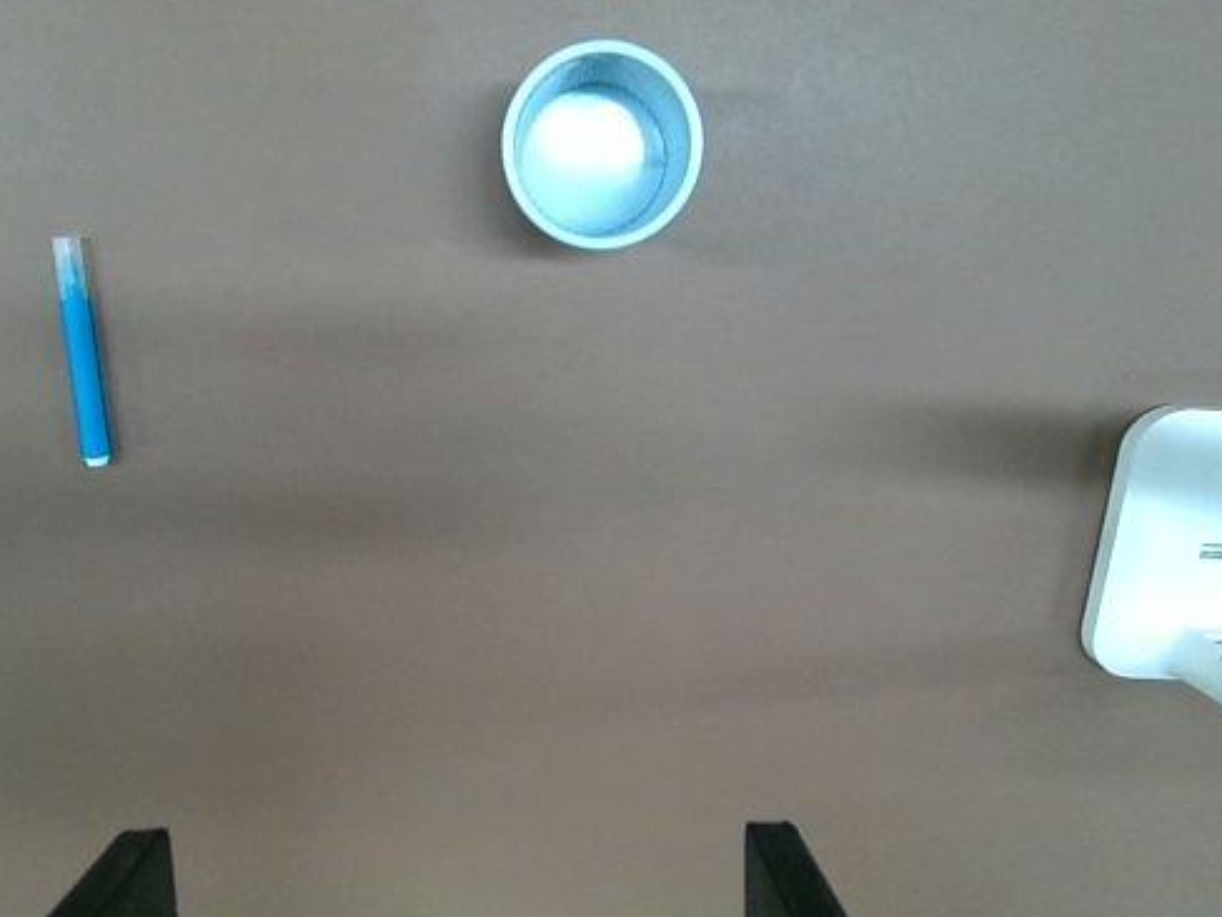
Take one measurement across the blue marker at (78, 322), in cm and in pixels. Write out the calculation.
Real span ≈ 13.1 cm
Edge pixels: (66, 235), (98, 464)
Apparent span = √((98 − 66)² + (464 − 235)²) = 231 px
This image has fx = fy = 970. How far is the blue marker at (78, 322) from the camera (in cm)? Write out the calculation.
Depth = focal length × real span ÷ apparent span = 970 × 13.1 ÷ 231 = 55.0 cm
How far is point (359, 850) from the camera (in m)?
0.66
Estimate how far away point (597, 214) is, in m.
0.53
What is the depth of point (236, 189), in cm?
53.5
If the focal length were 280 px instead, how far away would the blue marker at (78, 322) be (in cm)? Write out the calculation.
Depth = focal length × real span ÷ apparent span = 280 × 13.1 ÷ 231 = 15.9 cm
